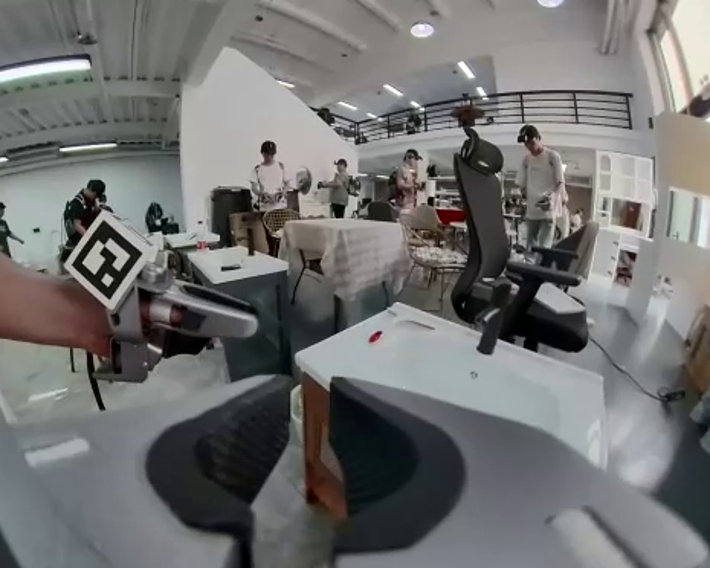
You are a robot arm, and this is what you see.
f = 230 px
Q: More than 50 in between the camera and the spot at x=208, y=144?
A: Yes.
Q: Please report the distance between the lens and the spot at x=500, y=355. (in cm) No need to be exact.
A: It's roughly 54 cm from the lens.
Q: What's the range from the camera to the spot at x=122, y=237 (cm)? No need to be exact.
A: About 13 cm.
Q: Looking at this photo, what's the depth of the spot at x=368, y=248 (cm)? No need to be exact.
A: Close to 139 cm.
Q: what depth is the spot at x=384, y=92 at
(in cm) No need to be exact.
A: Close to 592 cm.
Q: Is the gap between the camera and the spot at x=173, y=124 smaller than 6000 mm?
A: Yes.
